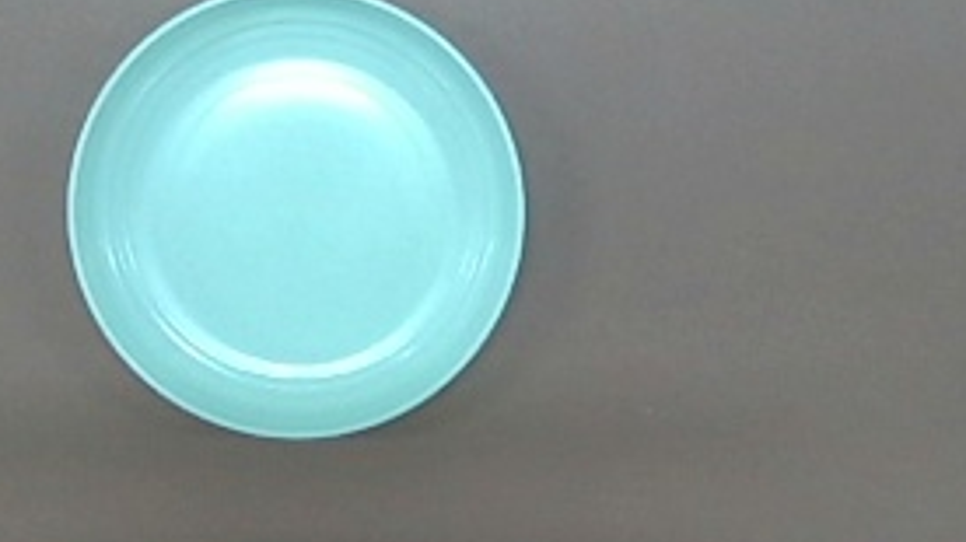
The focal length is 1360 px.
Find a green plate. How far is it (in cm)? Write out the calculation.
Location: (302, 215)
Opposite edges: (134, 50), (456, 372)
Size in the image = sqrt((456 - 134)^2 + (372 - 50)^2) = 455 px
Real size ≈ 19.8 cm
Distance = focal length * real size / size in the image = 1360 * 19.8 / 455 = 59.2 cm
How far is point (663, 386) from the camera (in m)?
0.627
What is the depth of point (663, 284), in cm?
62.1
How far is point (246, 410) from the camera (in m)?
0.606
